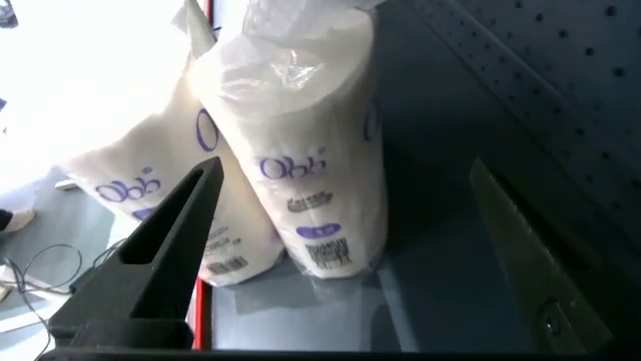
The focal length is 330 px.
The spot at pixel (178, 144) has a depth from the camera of 14.7 centimetres.
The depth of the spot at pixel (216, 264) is 22.0 centimetres.
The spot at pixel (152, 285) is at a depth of 7.6 centimetres.
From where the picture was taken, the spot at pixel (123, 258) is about 8.3 centimetres away.
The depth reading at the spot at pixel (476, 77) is 35.5 centimetres.
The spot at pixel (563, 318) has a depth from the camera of 7.6 centimetres.
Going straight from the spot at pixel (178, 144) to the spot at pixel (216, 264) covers 10.3 centimetres.
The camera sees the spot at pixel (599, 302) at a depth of 6.8 centimetres.
